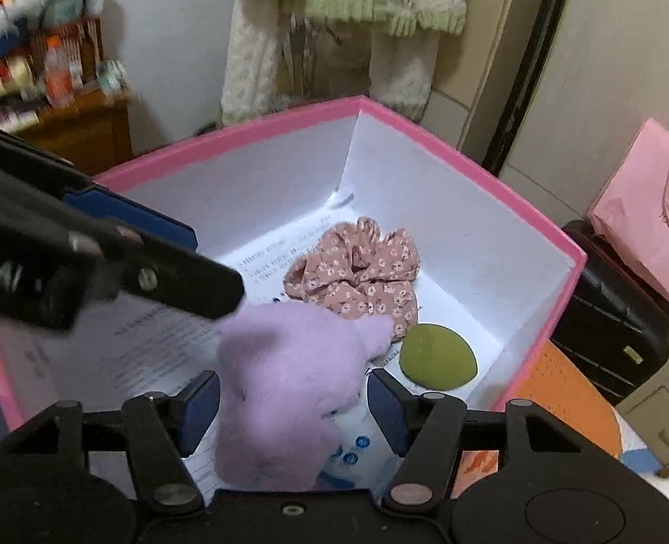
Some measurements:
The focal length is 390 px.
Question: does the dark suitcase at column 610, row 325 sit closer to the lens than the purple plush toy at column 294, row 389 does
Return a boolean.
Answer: false

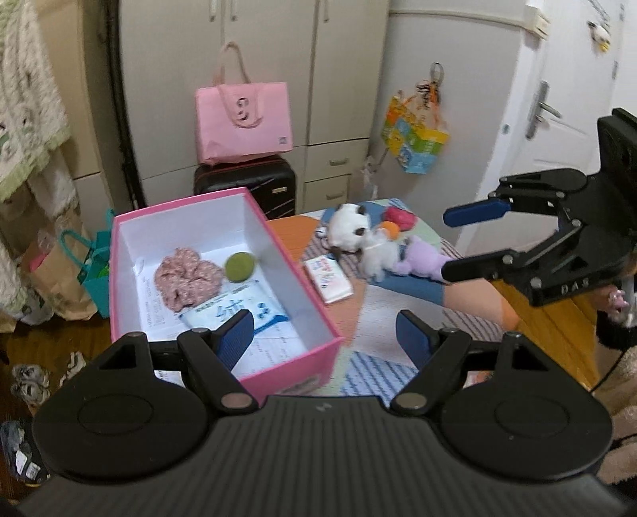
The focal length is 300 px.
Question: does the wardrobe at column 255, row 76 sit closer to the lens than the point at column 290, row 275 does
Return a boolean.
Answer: false

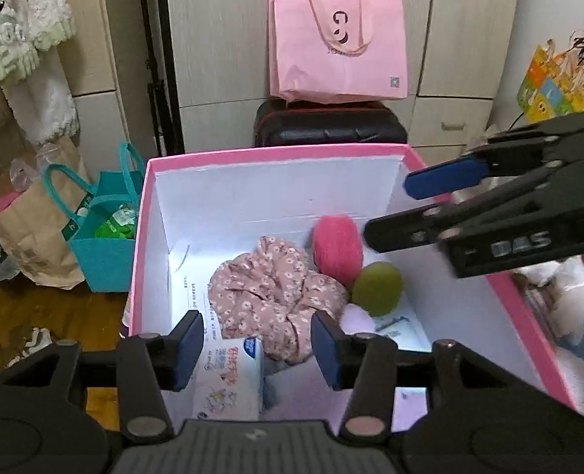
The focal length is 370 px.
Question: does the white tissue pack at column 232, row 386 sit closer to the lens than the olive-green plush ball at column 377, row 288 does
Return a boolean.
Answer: true

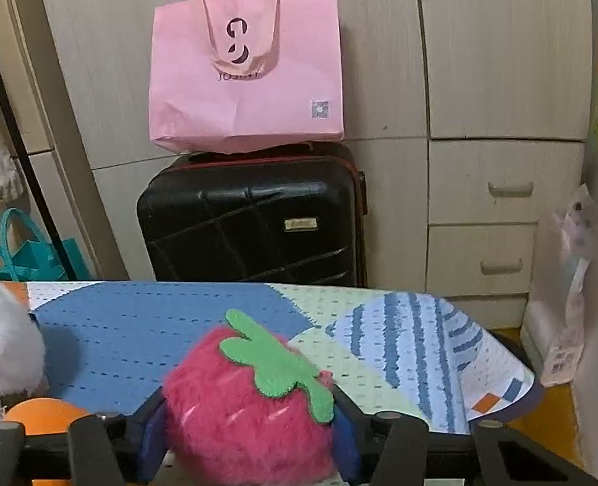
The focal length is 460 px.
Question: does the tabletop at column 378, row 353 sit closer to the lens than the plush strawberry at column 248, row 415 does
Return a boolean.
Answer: false

